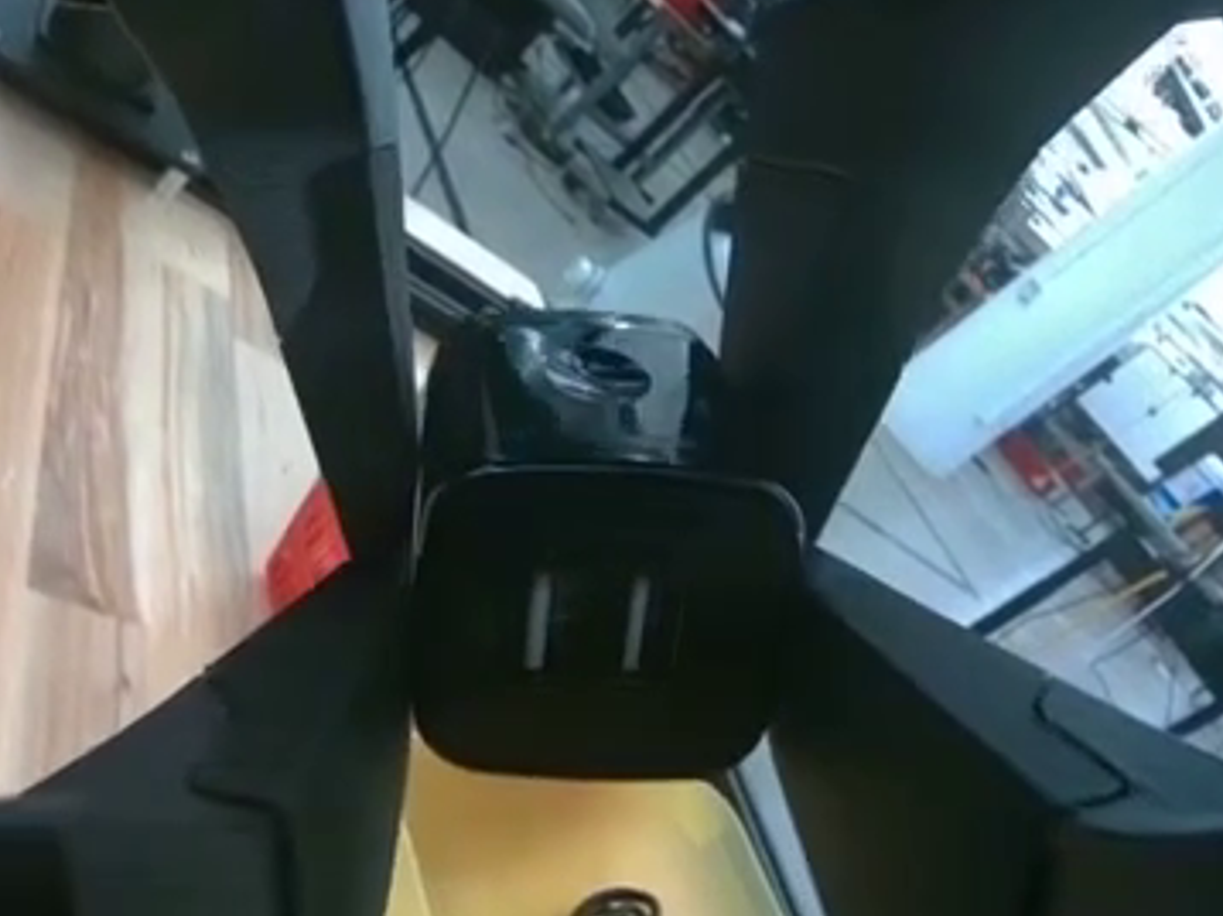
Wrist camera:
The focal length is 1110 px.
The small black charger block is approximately 3.2 centimeters in width.
